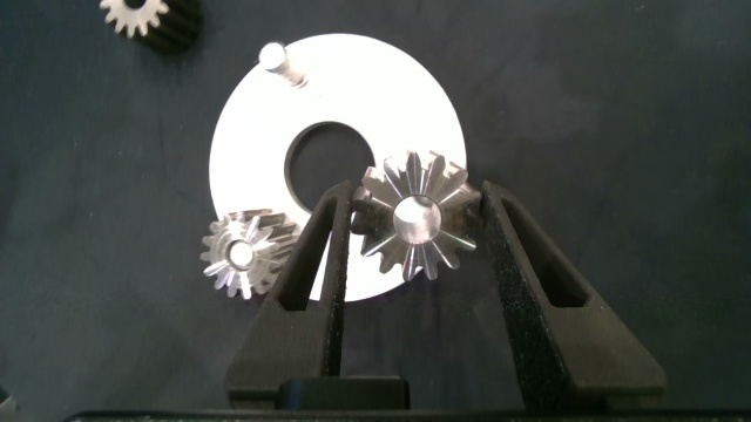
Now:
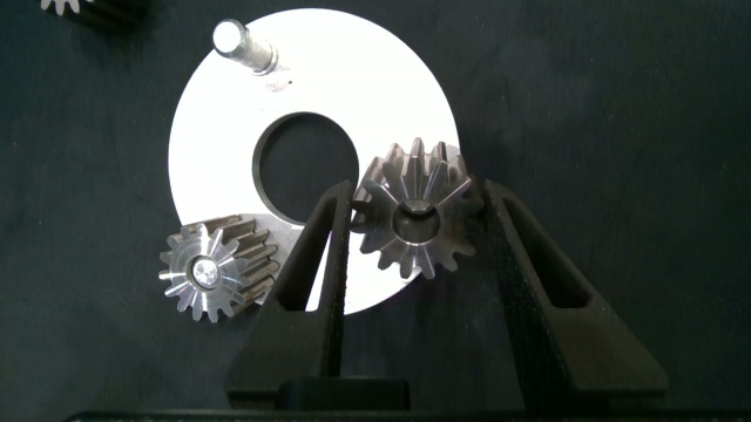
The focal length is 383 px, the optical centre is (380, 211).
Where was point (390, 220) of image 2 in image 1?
moved
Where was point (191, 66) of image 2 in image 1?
[235, 80]
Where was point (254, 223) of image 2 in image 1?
[283, 216]
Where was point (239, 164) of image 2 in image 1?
[271, 165]
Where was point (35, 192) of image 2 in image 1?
[90, 187]
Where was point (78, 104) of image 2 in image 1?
[133, 112]
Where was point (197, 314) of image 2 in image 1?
[232, 291]
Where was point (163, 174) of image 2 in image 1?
[204, 173]
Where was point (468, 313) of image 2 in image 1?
[470, 301]
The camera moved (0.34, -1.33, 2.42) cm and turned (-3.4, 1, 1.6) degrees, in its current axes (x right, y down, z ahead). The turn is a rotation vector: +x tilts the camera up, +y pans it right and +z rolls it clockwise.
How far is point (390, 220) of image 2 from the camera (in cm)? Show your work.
Same point in image 1: it moved, so can't triangulate
Depth ~ 12.3 cm
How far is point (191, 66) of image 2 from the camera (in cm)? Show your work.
Same point in image 1: (235, 80)
Lens distortion: small
With the camera's turn undone = (235, 80) rotated by (3.4, -1, -1.6) degrees = (220, 57)
Shift in x = 220 - 191 = 29 px
Pixels from centre = 220 - 380 = -160 px
Depth = (focal length * move right - pixels from centre * move ahead) / shift = (383 * 0.34 - (-160) * 2.42) / 29 = (130.22 - (-387.2)) / 29 = 517.42 / 29 = 17.8 cm
